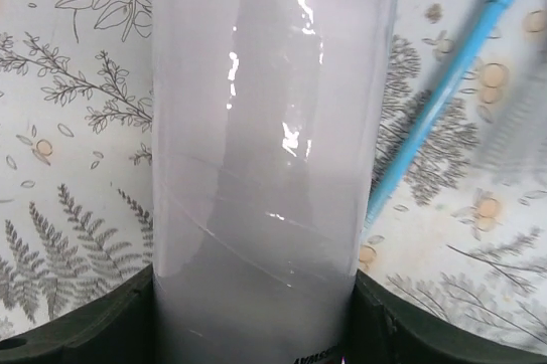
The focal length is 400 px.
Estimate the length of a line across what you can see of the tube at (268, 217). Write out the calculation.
True size ≈ 5.9 cm
Endpoints: (155, 217), (363, 217)
Apparent size = 363 − 155 = 208 px
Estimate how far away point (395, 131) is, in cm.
17.6
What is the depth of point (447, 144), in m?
0.177
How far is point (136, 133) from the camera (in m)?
0.181
